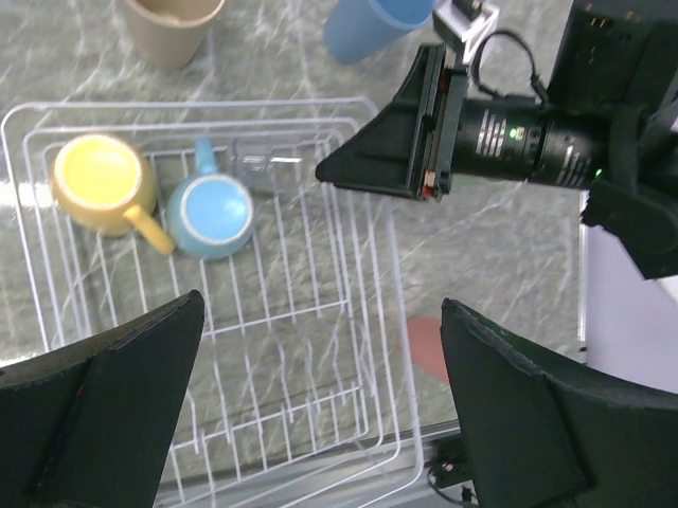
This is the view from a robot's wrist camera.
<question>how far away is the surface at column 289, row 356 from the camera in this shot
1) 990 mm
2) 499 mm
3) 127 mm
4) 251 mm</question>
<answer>2</answer>
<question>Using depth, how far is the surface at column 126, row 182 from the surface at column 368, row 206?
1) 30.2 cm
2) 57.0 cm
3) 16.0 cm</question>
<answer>1</answer>
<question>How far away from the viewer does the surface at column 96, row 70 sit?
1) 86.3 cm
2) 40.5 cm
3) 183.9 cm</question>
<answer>2</answer>
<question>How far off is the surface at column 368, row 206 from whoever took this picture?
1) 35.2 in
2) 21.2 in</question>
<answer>2</answer>
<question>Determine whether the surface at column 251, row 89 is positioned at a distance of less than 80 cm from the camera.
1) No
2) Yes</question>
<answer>2</answer>
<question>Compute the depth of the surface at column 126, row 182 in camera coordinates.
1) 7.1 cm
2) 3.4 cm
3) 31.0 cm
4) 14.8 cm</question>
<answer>3</answer>
